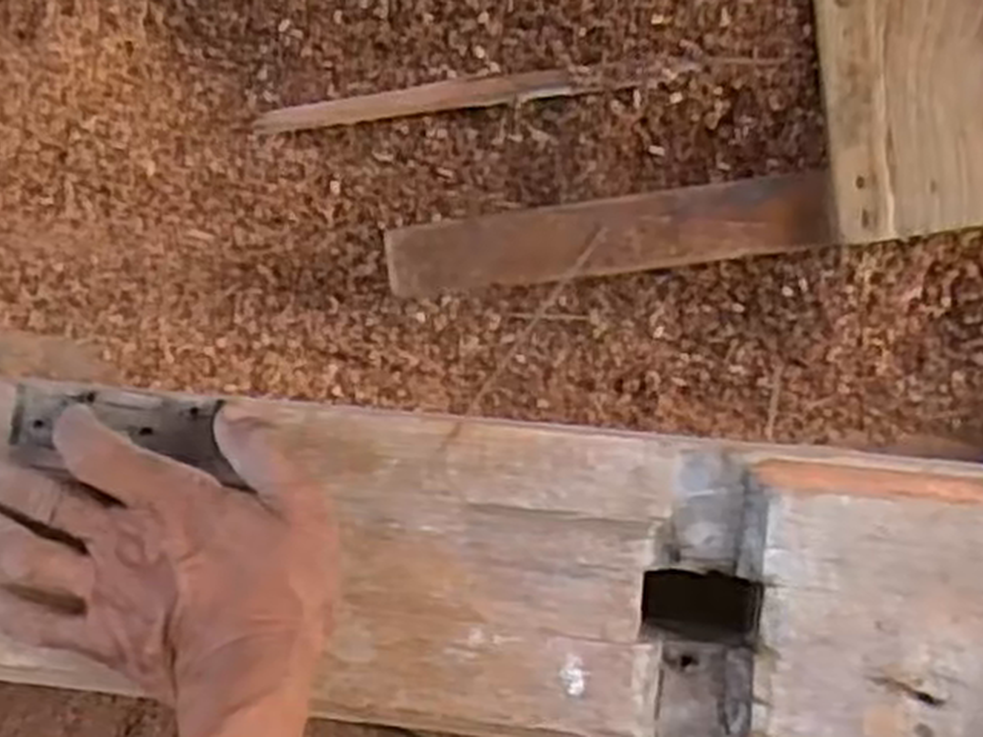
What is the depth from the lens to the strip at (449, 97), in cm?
49.2
